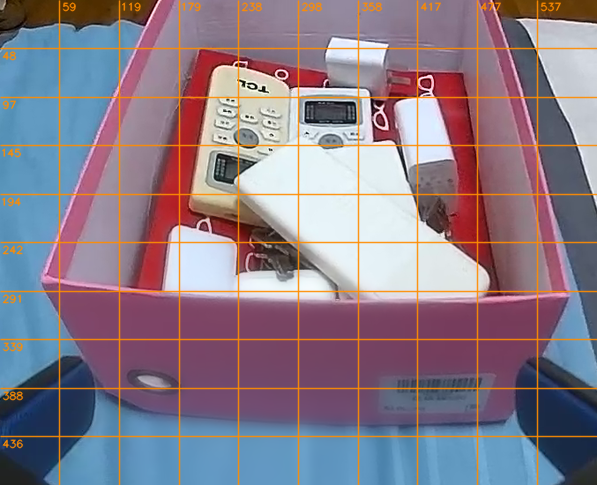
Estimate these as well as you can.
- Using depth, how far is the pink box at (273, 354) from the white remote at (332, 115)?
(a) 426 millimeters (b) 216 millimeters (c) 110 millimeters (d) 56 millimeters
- b
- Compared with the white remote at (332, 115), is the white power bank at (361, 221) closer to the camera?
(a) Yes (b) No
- a
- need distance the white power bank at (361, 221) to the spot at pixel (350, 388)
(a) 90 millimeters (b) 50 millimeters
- a
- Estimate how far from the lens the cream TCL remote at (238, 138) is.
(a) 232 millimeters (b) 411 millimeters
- b
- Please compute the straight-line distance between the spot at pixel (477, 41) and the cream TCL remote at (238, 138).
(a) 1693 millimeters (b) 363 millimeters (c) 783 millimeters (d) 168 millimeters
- d
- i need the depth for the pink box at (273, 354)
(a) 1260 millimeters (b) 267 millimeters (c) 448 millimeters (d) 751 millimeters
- b
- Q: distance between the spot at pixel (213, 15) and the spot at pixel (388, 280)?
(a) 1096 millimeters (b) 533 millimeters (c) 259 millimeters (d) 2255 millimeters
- c
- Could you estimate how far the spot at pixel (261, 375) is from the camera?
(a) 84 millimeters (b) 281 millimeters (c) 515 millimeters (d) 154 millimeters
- b
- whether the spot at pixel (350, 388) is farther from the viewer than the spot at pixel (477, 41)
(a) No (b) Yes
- a
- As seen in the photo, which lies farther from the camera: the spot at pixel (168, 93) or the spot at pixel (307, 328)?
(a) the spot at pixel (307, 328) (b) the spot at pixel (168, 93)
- b
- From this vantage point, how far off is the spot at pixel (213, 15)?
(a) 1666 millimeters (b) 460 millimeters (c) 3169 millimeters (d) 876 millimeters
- b
